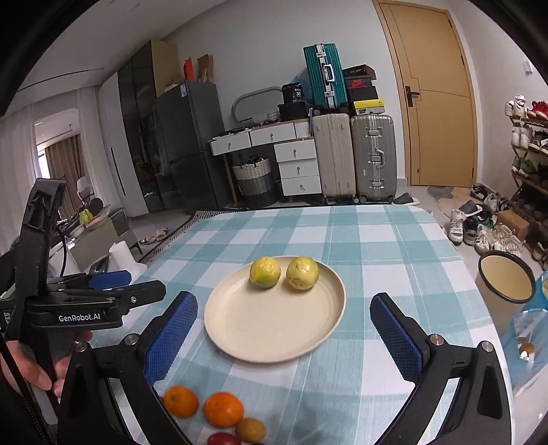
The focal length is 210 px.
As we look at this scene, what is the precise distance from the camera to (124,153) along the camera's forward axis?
2.150 m

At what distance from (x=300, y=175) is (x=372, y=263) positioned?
1.510 metres

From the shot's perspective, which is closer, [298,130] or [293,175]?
[298,130]

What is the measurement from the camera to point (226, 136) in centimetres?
168.9

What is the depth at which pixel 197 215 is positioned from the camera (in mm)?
2126

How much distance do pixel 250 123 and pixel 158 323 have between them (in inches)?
89.21

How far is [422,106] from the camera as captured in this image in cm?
144.5

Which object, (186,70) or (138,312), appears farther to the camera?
(186,70)

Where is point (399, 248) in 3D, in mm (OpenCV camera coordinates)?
(220, 21, 360)

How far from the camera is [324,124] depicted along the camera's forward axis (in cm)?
144.7

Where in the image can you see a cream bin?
(505,284)

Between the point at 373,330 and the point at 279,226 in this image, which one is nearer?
the point at 373,330

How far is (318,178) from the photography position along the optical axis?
1.710 meters

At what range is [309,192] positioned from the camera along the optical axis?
5.879 ft

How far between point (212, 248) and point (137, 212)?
3035 mm

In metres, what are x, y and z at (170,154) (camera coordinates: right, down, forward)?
(-1.242, -0.898, 1.931)

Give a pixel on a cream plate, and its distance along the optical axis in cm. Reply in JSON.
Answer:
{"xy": [274, 325], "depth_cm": 26.3}

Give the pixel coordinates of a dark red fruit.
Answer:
(222, 439)

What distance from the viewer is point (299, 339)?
0.238 m

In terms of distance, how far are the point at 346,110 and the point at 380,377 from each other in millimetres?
1747

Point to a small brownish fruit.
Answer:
[250, 430]
